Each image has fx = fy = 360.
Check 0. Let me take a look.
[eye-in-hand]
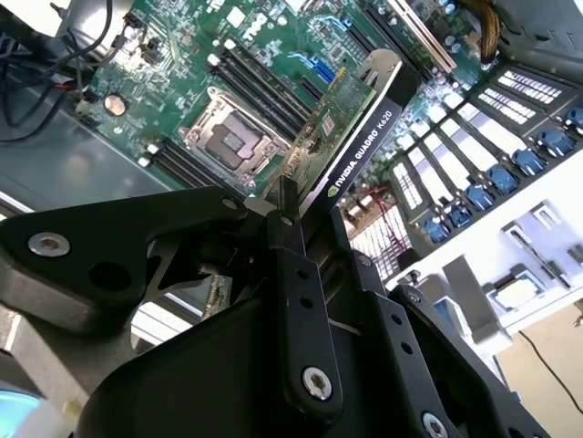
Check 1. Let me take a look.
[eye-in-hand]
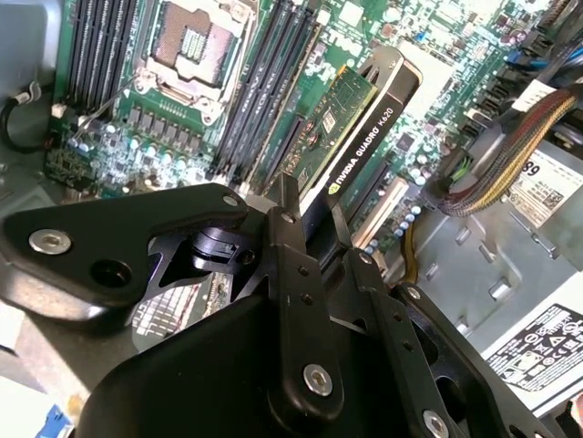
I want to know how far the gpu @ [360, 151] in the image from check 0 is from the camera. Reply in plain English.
0.122 meters.
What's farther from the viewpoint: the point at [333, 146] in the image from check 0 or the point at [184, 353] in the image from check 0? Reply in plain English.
The point at [333, 146] in the image from check 0 lies farther out.
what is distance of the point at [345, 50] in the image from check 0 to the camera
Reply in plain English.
Somewhere near 0.330 meters.
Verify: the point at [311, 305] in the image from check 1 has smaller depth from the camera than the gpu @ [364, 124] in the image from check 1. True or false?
True
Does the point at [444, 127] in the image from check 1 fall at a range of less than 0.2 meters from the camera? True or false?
False
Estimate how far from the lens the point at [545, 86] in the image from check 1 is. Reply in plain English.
Estimated at 0.222 meters.
